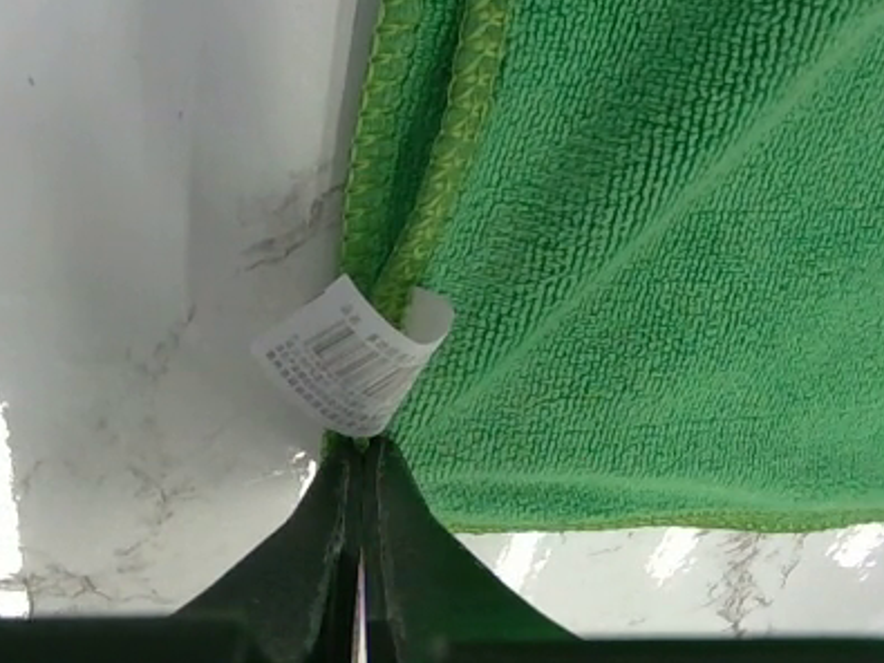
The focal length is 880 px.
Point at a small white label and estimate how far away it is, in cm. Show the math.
Position in the image: (336, 355)
Endpoints: (303, 309), (413, 382)
Span in the image = √((413 − 303)² + (382 − 309)²) = 132 px
Physical span ≈ 2.0 cm
Distance from the camera = focal length × physical span ÷ span in the image = 880 × 2.0 ÷ 132 = 13.3 cm
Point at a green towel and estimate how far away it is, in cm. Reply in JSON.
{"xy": [719, 119], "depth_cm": 11.8}
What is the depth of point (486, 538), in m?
0.173
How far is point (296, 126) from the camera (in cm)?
11.4
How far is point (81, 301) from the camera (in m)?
0.122
